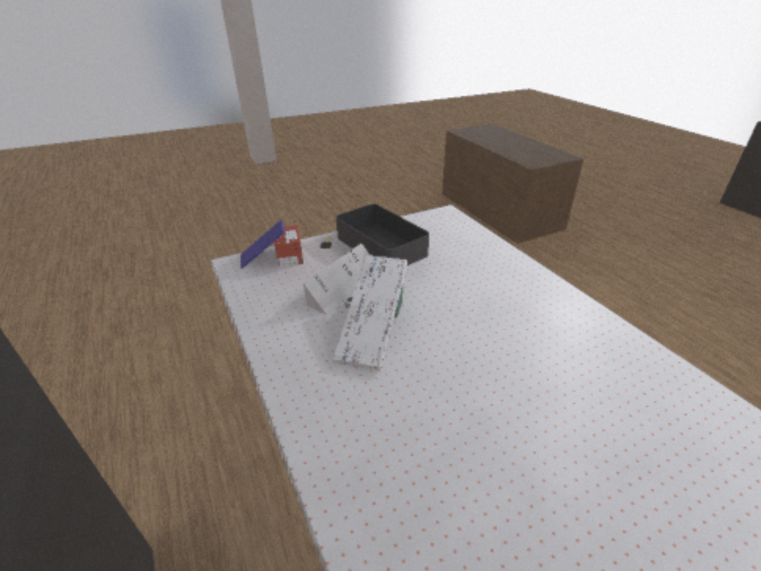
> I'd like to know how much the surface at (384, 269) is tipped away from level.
19 deg
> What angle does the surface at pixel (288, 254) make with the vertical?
0 deg
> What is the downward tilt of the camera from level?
34 deg
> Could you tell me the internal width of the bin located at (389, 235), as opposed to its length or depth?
9.6 centimetres
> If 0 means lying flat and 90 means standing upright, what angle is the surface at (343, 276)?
46 deg
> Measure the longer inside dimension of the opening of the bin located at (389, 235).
16.8 centimetres
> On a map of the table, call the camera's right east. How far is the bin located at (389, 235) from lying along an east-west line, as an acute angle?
52 deg
